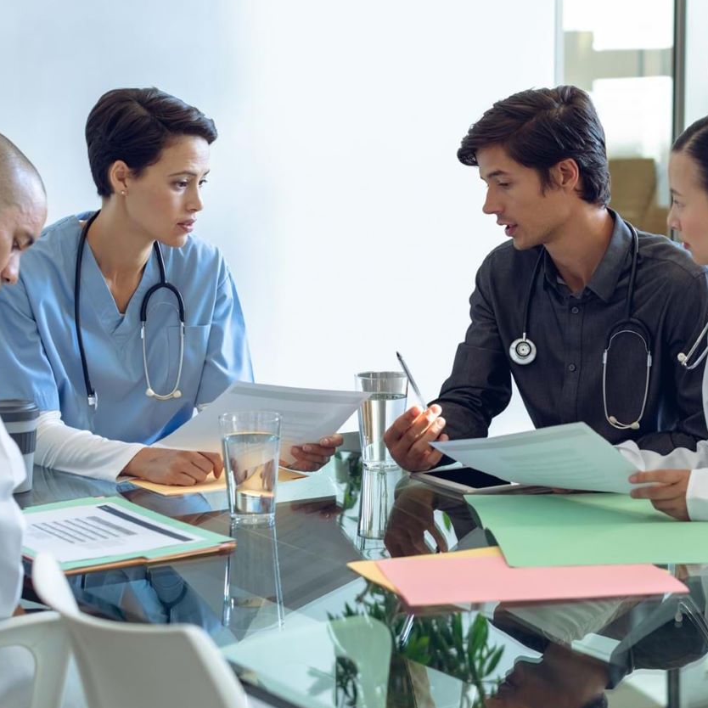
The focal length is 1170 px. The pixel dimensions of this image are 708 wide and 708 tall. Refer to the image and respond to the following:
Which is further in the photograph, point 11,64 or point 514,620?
point 11,64

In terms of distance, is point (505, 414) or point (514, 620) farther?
point (505, 414)

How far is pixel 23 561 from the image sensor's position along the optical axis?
1377 millimetres

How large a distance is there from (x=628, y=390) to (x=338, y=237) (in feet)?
5.18

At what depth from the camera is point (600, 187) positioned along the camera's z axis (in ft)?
7.25

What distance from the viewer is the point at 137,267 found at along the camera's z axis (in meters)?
2.32

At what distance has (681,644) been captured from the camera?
3.68 feet

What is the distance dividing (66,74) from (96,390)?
1.09 meters

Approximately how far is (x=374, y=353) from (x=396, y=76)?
0.85 meters

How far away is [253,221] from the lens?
3.36m

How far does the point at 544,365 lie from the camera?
2226mm

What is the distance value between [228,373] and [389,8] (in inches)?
65.5

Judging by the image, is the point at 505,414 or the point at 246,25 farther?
the point at 505,414

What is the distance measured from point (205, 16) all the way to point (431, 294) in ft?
3.75

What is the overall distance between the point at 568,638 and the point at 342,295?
250cm

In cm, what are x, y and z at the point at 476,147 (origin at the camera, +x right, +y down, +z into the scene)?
(24, -40, 225)

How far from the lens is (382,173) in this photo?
11.8 ft

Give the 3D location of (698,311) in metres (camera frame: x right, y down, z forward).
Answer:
(0.61, -0.08, 2.08)

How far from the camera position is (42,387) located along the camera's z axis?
211 cm

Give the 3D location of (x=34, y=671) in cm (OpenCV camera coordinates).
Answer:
(-34, 34, 125)

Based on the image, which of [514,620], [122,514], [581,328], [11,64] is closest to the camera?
[514,620]

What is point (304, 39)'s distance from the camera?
339 centimetres

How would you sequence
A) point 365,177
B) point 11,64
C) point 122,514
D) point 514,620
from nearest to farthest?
point 514,620, point 122,514, point 11,64, point 365,177
